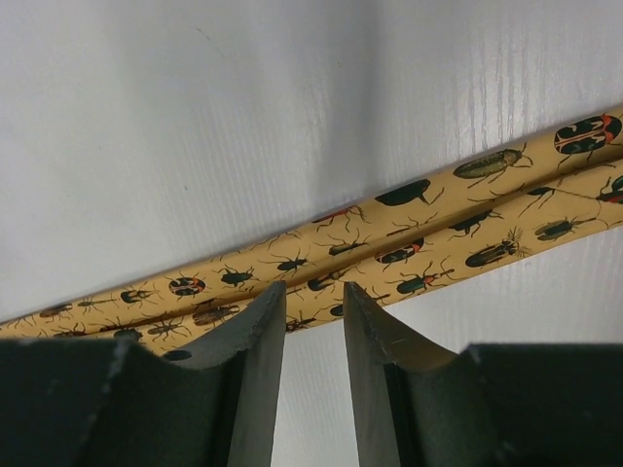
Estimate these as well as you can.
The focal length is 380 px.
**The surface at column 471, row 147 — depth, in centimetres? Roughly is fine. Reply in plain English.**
The range from the camera to the surface at column 471, row 147 is 18 centimetres.

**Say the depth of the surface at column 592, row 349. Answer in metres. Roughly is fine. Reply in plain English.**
The estimated depth of the surface at column 592, row 349 from the camera is 0.03 metres.

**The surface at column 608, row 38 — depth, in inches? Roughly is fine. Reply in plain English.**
Seen from the camera, the surface at column 608, row 38 lies at a depth of 6 inches.

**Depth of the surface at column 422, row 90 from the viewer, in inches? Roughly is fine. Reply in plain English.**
The range from the camera to the surface at column 422, row 90 is 7 inches.

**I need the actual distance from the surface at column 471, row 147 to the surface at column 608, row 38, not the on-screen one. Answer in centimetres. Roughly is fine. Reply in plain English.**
The 3D distance between the surface at column 471, row 147 and the surface at column 608, row 38 comes to 6 centimetres.

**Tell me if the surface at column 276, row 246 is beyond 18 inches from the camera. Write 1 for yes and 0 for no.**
0

